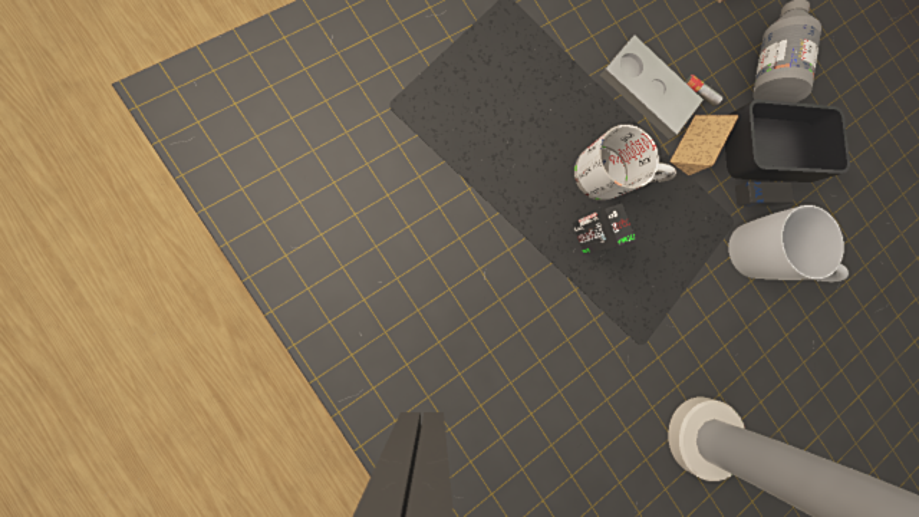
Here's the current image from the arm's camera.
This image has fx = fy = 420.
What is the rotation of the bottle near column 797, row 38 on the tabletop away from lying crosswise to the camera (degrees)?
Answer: 74
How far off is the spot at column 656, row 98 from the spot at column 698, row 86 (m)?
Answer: 0.068
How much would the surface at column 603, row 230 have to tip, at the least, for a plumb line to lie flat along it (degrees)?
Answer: 0
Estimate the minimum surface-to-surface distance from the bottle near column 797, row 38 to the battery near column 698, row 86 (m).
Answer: 0.045
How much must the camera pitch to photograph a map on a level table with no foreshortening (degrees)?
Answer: 12
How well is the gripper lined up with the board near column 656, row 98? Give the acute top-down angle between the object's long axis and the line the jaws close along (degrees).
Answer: 40
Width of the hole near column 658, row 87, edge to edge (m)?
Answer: 0.022
